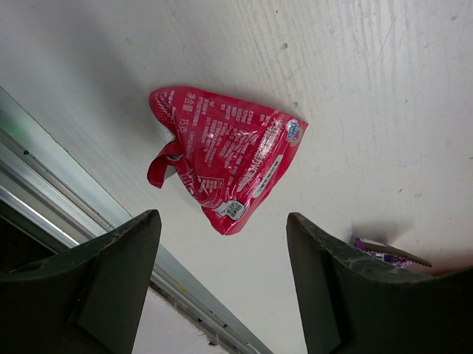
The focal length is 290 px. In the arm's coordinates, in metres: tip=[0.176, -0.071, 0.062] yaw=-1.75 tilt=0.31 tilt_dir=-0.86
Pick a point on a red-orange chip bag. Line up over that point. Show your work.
Red-orange chip bag: pixel (233, 147)
Spot straight below the gripper: (216, 194)
Offset right in the image ≈ 0.012 m
Offset up in the image ≈ 0.024 m
Image right, in the arm's axes = (cos(yaw), sin(yaw)) = (cos(-1.75), sin(-1.75)) = (-0.178, -0.984)
Image up, in the arm's axes = (-sin(yaw), cos(yaw)) = (0.984, -0.178)
Move = offset right × image right + offset up × image up = 0.012 × (-0.178, -0.984) + 0.024 × (0.984, -0.178) = (0.021, -0.016) m
Goal = tip + move = (0.176, -0.071) + (0.021, -0.016) = (0.197, -0.087) m
Length of the move = √(0.021² + (-0.016)²) = 0.026 m
Lined up before moving (within 0.02 m)? 0.026 ≥ 0.02, so no
